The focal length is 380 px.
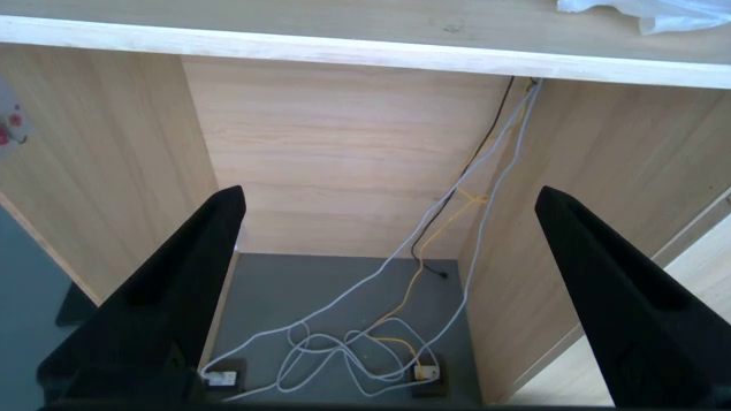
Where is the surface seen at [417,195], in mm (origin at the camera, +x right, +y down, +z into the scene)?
(147, -27, 1093)

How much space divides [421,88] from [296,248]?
668mm

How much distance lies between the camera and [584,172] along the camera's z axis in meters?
0.674

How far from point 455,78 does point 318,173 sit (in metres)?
0.417

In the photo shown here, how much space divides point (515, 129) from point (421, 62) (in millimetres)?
710

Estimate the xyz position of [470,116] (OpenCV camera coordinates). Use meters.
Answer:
(0.245, -0.205, 0.910)

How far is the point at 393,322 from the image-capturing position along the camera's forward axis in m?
1.157

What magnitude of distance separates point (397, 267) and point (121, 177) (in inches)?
33.78

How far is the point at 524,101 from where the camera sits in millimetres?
837

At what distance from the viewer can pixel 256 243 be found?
1.255 metres

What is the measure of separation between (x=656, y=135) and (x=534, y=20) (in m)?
0.347

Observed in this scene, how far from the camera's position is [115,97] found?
0.603 m

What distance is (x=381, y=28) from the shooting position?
27.5cm

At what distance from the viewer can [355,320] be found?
1156 millimetres

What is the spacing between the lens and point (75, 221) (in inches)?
20.56

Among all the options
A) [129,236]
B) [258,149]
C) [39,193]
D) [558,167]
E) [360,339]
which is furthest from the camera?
[360,339]

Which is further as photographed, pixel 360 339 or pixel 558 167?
pixel 360 339

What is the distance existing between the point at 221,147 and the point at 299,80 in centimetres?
28.4

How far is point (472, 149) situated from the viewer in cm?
97.4

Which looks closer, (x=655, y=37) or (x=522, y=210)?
(x=655, y=37)

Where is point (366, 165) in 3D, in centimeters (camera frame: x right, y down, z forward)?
(0.5, -10.3, 101.7)

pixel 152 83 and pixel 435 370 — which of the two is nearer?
pixel 152 83

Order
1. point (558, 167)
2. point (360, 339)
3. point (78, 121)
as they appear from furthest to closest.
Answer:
point (360, 339) → point (558, 167) → point (78, 121)
